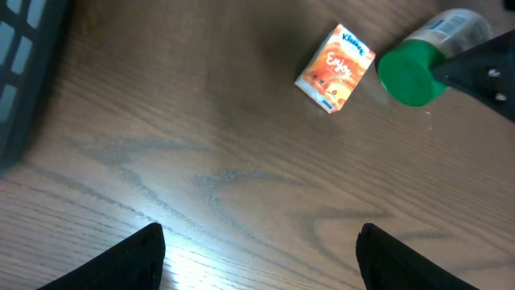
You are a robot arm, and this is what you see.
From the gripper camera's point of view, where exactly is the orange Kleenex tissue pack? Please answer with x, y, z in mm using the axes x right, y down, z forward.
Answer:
(66, -63, 254)
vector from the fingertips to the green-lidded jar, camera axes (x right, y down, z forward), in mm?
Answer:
(185, -141, 146)
